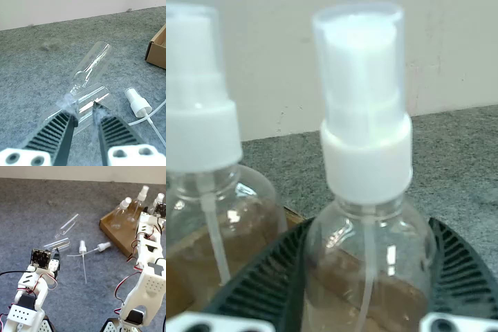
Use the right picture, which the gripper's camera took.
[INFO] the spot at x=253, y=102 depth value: 0.284 metres
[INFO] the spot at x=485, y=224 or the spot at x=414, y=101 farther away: The spot at x=414, y=101
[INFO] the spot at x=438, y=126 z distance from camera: 0.304 metres
